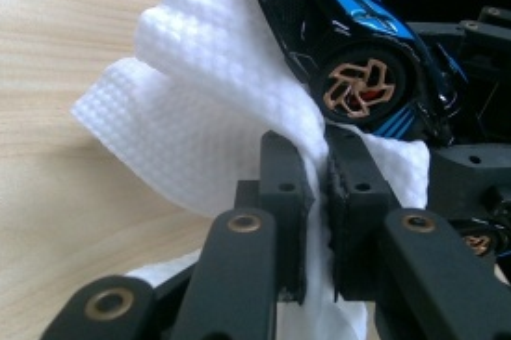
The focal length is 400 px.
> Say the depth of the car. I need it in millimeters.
100 mm.
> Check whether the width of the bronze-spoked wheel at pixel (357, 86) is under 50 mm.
Yep.
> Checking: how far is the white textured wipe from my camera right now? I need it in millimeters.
106 mm.
